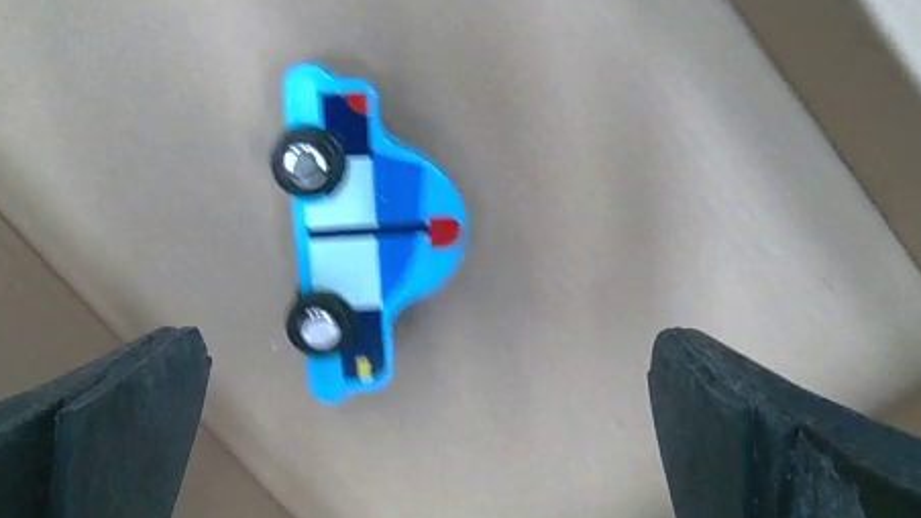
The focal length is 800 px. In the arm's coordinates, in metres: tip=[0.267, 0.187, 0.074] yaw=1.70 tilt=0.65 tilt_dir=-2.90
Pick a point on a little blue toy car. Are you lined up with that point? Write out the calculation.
Little blue toy car: pixel (380, 219)
Spot straight below the gripper: (443, 280)
Offset right in the image ≈ -0.014 m
Offset up in the image ≈ 0.015 m
Image right, in the arm's axes = (cos(yaw), sin(yaw)) = (cos(1.70), sin(1.70)) = (-0.129, 0.992)
Image up, in the arm's axes = (-sin(yaw), cos(yaw)) = (-0.992, -0.129)
Move = offset right × image right + offset up × image up = -0.014 × (-0.129, 0.992) + 0.015 × (-0.992, -0.129) = (-0.013, -0.016) m
Goal = tip + move = (0.267, 0.187) + (-0.013, -0.016) = (0.254, 0.171) m
Length of the move = √((-0.013)² + (-0.016)²) = 0.021 m
Lined up (within 0.02 m)? 0.021 ≥ 0.02, so no
